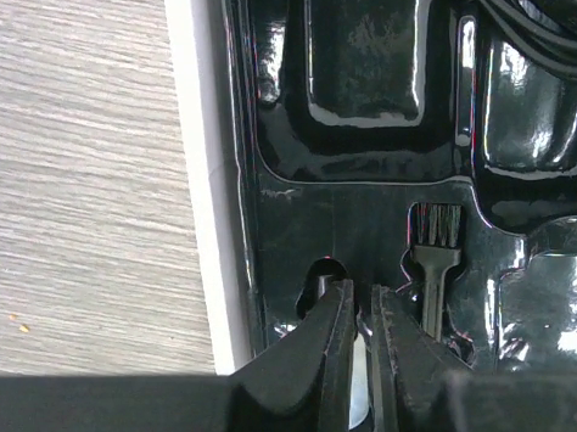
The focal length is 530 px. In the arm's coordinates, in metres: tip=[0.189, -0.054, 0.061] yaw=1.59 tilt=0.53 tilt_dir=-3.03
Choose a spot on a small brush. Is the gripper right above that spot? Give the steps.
Small brush: pixel (436, 248)
Where the gripper would land: (367, 232)
Offset right in the picture ≈ 0.021 m
Offset up in the picture ≈ 0.015 m, after correcting for the viewing angle (in raw pixels, the point is below the landing spot)
Picture right, in the arm's axes = (cos(yaw), sin(yaw)) = (cos(1.59), sin(1.59)) = (-0.019, 1.000)
Picture up, in the arm's axes = (-sin(yaw), cos(yaw)) = (-1.000, -0.019)
Move = offset right × picture right + offset up × picture up = 0.021 × (-0.019, 1.000) + 0.015 × (-1.000, -0.019) = (-0.015, 0.021) m
New position = tip + move = (0.189, -0.054) + (-0.015, 0.021) = (0.174, -0.033) m
Length of the move = √((-0.015)² + 0.021²) = 0.026 m
Lined up (within 0.02 m)? 0.026 ≥ 0.02, so no
